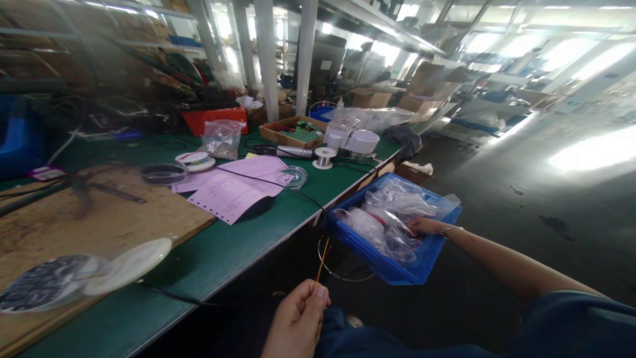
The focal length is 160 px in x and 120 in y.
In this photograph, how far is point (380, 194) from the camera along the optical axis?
0.598 m

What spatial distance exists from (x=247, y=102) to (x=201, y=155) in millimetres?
403

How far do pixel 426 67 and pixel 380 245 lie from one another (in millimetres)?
1425

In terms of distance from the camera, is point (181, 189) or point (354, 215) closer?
point (181, 189)

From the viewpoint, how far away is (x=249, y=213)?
310 mm

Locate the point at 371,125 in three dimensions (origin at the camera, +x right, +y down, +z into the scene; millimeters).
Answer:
(229, -304, 670)

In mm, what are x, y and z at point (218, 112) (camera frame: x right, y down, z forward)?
(-293, -259, 467)

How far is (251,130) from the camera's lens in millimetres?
598

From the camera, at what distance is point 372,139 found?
1.386 ft

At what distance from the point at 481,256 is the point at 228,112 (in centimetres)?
77.3

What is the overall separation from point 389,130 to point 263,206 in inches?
24.76

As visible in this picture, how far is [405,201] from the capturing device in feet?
1.832

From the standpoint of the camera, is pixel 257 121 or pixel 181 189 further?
pixel 257 121

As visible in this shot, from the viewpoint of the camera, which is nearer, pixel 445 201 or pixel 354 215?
pixel 354 215

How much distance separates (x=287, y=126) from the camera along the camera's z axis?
59.6 centimetres

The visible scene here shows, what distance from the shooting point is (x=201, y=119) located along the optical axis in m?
0.460

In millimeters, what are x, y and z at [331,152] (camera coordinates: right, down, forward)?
(35, -95, 423)

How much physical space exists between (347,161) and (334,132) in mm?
121

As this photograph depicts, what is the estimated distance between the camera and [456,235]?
1.229 ft

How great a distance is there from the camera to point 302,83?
56.5 cm

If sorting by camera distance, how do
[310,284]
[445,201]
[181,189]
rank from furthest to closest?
[445,201] → [181,189] → [310,284]

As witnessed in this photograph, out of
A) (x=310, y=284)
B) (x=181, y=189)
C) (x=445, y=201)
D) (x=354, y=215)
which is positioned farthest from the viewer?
(x=445, y=201)

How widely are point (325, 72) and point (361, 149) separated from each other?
90.7 centimetres
